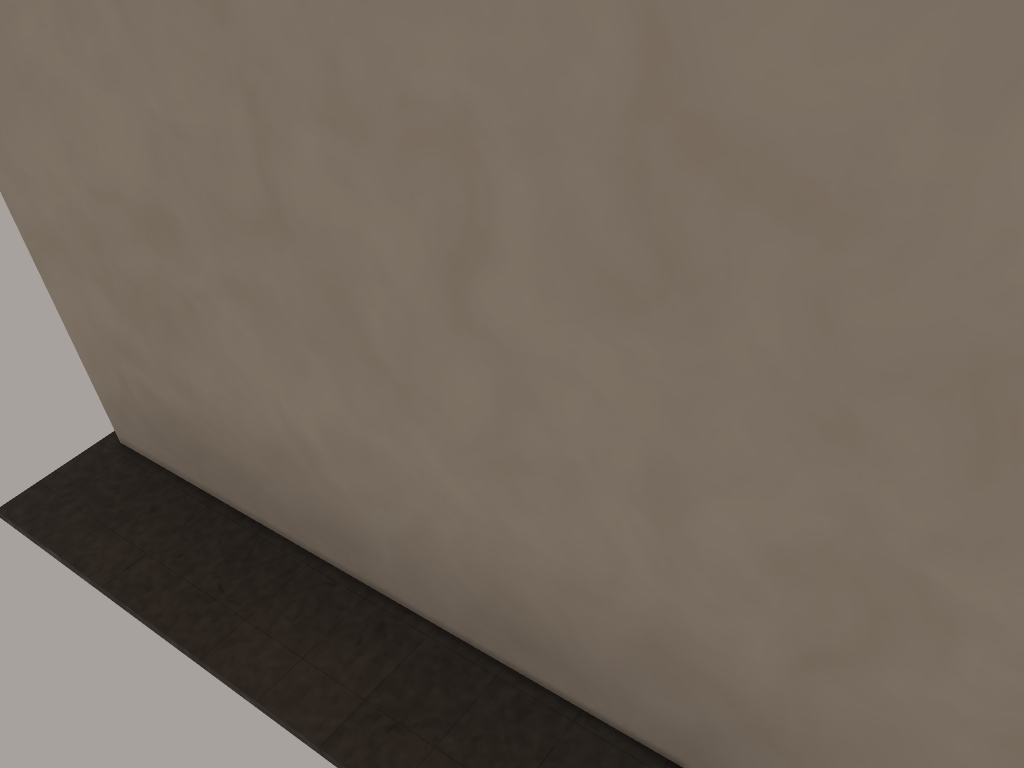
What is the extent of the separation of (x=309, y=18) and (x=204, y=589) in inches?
89.19

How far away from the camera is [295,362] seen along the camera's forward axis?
290.0 centimetres

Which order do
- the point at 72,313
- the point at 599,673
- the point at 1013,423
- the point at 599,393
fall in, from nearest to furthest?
the point at 1013,423 < the point at 599,393 < the point at 599,673 < the point at 72,313

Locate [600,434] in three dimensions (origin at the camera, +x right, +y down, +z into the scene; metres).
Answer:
(0.198, 0.113, 2.186)

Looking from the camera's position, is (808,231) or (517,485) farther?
(517,485)

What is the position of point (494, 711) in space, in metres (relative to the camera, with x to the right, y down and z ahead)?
(-0.054, 1.008, 3.006)

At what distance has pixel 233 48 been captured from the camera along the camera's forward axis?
2.249 metres

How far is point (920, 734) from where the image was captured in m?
2.068

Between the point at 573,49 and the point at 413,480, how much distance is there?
151.1 cm

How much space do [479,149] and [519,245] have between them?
0.211 meters

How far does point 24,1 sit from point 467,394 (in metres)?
1.690

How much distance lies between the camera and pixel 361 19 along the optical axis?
193.7cm

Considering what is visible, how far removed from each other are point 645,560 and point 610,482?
0.232 meters

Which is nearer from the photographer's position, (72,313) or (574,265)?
(574,265)

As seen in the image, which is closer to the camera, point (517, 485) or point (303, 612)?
point (517, 485)

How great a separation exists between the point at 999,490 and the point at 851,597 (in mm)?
456

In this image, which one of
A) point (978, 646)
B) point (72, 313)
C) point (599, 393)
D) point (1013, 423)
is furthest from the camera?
point (72, 313)

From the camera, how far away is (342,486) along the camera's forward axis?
10.388 feet

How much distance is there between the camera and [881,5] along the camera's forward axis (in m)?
1.308

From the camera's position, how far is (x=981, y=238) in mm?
1397

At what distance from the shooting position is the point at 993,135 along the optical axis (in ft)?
4.298

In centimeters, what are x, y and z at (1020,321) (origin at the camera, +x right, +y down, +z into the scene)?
(74.4, -9.1, 142.9)

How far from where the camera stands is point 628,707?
2.789m
